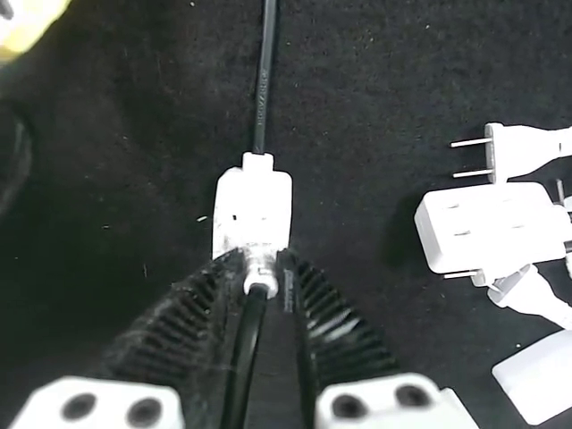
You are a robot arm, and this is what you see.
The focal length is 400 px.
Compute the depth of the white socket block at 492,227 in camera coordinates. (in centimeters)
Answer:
15.2
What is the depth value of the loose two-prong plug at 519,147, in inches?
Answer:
6.0
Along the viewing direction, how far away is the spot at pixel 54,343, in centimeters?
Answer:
19.8
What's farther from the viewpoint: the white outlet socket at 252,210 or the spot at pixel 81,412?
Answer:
white outlet socket at 252,210
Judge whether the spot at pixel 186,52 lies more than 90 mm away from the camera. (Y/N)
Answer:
Y
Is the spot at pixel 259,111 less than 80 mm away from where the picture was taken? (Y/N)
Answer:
N
